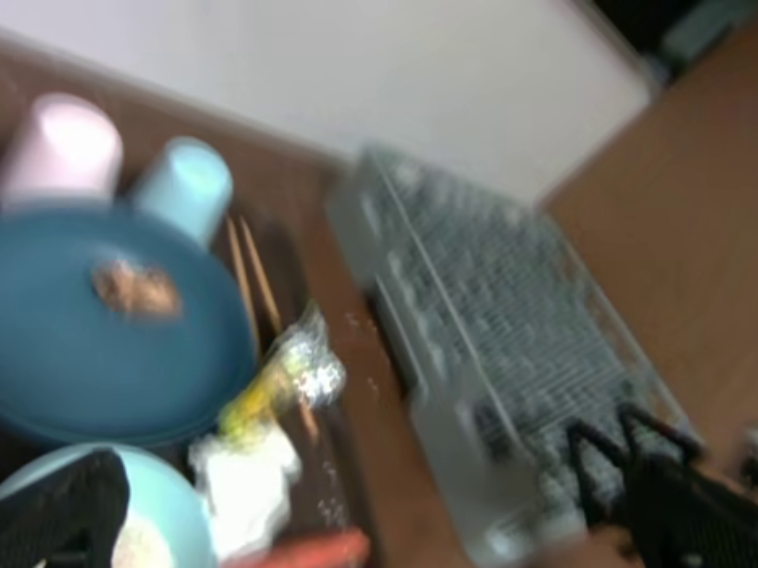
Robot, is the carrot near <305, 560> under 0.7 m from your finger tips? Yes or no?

yes

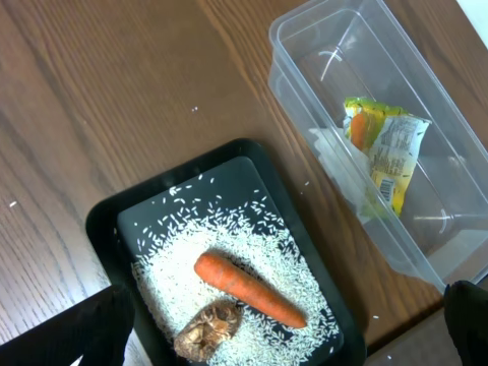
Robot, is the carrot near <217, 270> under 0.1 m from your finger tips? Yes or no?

no

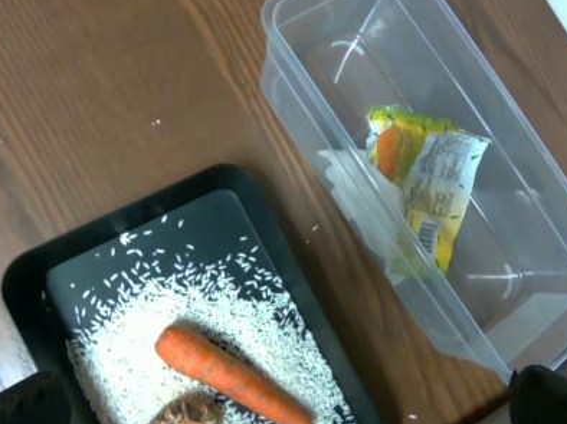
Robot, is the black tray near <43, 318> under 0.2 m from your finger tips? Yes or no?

no

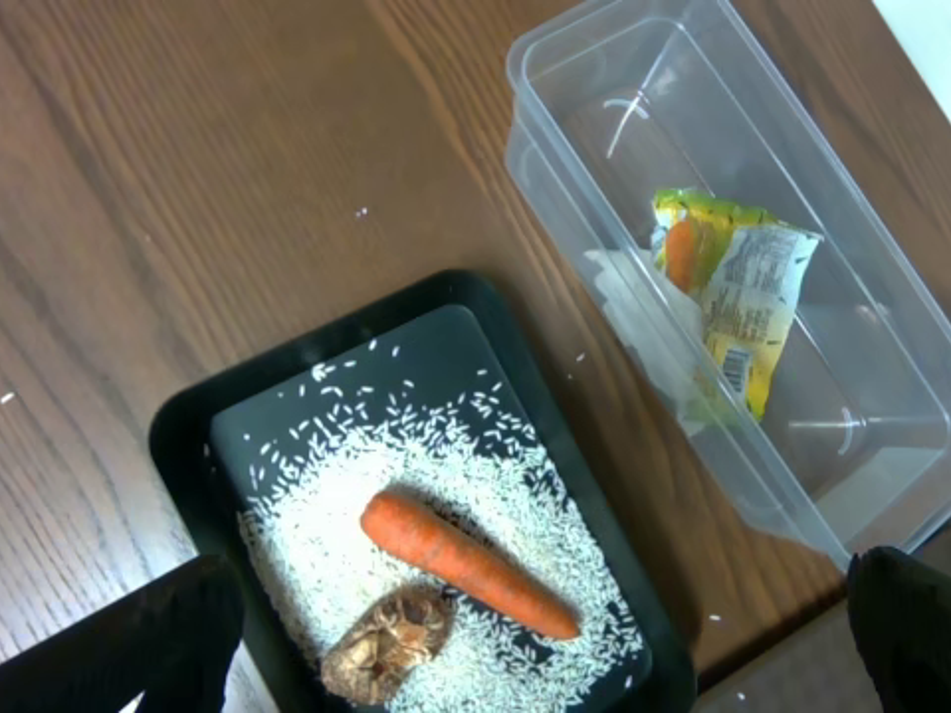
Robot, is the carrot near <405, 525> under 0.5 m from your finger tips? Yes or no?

yes

